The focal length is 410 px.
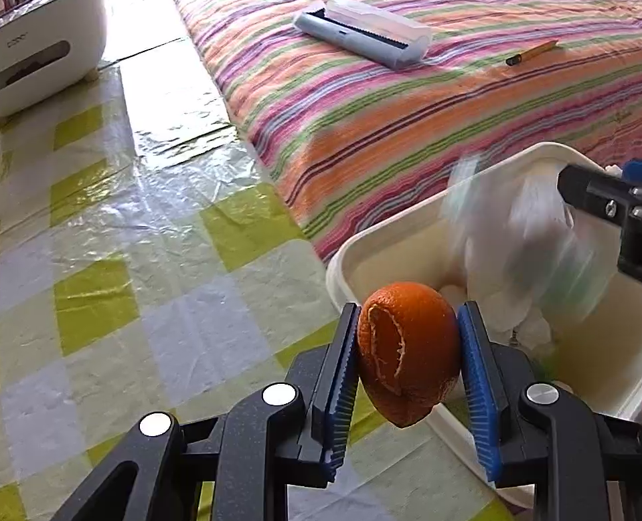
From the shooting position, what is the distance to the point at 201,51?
464 mm

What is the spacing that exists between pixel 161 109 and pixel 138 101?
4.2 centimetres

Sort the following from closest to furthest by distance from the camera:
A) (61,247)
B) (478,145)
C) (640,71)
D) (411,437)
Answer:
1. (411,437)
2. (61,247)
3. (478,145)
4. (640,71)

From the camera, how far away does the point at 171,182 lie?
27.5 centimetres

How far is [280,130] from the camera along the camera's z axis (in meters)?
0.322

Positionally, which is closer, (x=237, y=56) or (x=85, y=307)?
(x=85, y=307)

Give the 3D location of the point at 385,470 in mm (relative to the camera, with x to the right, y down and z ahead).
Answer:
(23, 88, 155)

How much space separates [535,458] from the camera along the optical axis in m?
0.060

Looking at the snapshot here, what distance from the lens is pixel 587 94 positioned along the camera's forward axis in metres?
0.395

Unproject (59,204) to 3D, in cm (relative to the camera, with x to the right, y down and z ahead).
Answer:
(-20.6, -3.5, 27.3)

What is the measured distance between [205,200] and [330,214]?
3.57 inches

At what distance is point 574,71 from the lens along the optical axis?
0.377m

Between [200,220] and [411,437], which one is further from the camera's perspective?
[200,220]

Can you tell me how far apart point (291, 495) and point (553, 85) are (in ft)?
1.448

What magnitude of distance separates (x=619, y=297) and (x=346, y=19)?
36.6 centimetres

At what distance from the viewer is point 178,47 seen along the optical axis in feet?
1.423

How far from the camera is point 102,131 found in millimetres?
328

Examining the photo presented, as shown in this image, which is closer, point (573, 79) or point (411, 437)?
point (411, 437)

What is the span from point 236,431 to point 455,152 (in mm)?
322

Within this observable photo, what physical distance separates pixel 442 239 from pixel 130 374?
19.6 cm

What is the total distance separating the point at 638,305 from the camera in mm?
245

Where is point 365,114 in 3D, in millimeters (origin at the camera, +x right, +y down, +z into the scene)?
(32, -115, 310)

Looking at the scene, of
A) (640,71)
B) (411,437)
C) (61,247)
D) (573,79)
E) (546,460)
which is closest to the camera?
(546,460)
